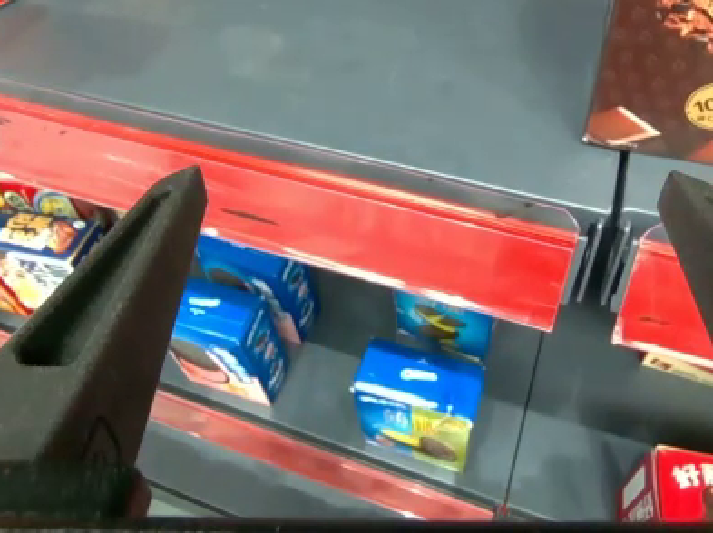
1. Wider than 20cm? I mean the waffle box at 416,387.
no
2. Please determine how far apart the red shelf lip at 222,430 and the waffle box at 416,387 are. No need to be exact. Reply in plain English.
The actual distance between the red shelf lip at 222,430 and the waffle box at 416,387 is close to 23cm.
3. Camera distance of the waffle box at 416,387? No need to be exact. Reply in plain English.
The z-distance from the camera to the waffle box at 416,387 is 45cm.
